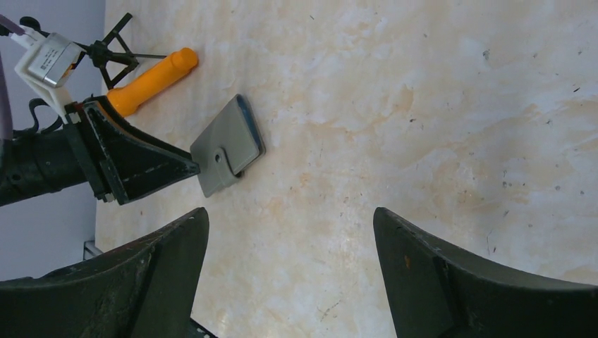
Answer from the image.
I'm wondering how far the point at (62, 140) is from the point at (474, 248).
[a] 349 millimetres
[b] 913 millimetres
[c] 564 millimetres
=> a
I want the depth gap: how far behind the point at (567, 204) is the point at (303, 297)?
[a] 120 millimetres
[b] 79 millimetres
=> a
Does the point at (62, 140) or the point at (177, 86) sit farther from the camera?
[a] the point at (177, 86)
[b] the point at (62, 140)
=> a
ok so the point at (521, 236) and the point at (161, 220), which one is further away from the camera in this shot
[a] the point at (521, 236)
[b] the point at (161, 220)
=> b
